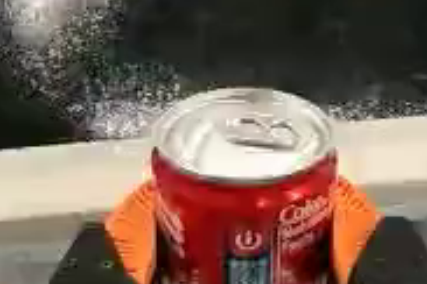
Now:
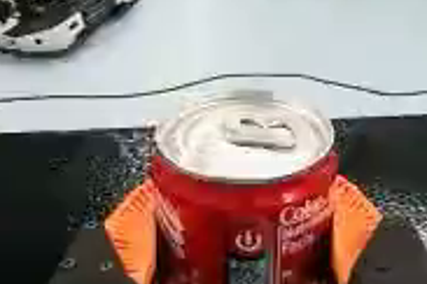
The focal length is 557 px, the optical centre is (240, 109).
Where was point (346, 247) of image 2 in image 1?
on the gripper
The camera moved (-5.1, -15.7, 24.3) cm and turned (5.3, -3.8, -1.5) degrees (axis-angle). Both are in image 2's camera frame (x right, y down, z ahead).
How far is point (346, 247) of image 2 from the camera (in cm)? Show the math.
In image 1: it moves with the camera, so can't triangulate
Estimated depth ≈ 15.5 cm
